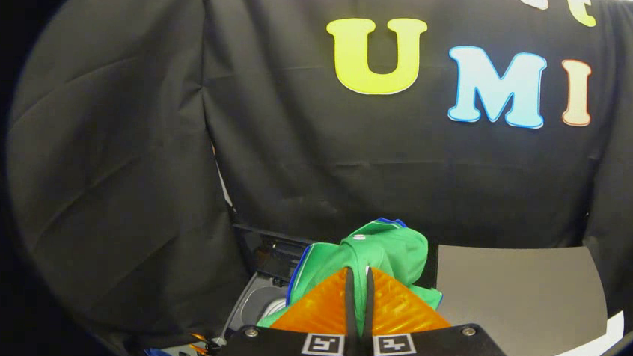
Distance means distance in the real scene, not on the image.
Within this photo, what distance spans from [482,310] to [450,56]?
2.615 ft

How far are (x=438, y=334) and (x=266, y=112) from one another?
85.6 centimetres

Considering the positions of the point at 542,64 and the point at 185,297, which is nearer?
the point at 542,64

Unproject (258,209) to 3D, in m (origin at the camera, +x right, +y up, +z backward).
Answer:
(-0.249, -0.150, -1.016)

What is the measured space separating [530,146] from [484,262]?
60.2 centimetres

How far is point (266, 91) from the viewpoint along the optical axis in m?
0.786

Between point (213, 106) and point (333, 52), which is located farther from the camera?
point (213, 106)

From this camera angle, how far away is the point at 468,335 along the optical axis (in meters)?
0.056

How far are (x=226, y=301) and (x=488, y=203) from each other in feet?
4.192

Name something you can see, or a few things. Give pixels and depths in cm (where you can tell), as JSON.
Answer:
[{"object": "washing machine", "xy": [258, 300], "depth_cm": 61.0}, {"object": "green garment", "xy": [390, 247]}]

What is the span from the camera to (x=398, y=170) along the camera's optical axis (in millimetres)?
848

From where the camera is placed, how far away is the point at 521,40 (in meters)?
0.459

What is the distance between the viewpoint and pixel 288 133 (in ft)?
2.820

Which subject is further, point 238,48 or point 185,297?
point 185,297

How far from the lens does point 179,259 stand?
0.821 metres

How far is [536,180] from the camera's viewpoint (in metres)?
0.655

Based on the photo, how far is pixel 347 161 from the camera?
0.879 m

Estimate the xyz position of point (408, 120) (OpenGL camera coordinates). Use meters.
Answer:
(0.306, 0.223, -0.762)
